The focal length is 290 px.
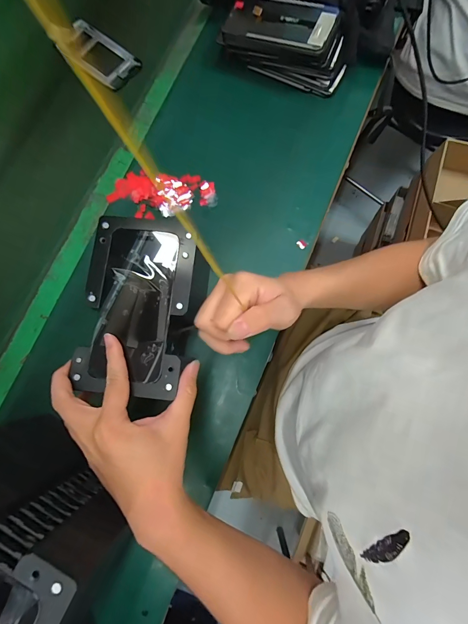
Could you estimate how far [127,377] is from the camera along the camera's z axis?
0.281 meters

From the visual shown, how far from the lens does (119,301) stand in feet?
1.004

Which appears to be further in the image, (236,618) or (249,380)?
(249,380)

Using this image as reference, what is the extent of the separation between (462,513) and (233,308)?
0.190 m

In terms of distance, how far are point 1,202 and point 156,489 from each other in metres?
0.550

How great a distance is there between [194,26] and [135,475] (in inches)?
26.86

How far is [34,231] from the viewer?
0.496 meters

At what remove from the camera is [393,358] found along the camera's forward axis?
24.2cm

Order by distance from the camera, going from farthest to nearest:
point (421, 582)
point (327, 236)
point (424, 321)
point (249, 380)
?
point (327, 236) > point (249, 380) > point (424, 321) > point (421, 582)

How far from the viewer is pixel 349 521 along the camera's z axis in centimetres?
21.4

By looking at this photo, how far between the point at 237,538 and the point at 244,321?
22.5 centimetres

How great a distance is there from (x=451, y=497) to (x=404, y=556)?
1.82 inches

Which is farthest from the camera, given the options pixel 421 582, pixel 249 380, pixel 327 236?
pixel 327 236

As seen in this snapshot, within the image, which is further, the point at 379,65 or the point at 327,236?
the point at 327,236

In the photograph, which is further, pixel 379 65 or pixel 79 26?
pixel 79 26

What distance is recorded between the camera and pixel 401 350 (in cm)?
24.0

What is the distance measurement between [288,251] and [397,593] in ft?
1.169

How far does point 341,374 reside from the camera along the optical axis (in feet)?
0.984

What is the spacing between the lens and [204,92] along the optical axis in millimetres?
499

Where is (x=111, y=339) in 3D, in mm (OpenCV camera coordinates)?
(-121, 28, 287)

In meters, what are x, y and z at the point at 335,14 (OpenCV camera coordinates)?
(0.140, -0.411, 0.402)

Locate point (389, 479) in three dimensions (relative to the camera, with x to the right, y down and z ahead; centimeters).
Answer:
(10.6, 11.4, 19.7)

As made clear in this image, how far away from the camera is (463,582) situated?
142 mm
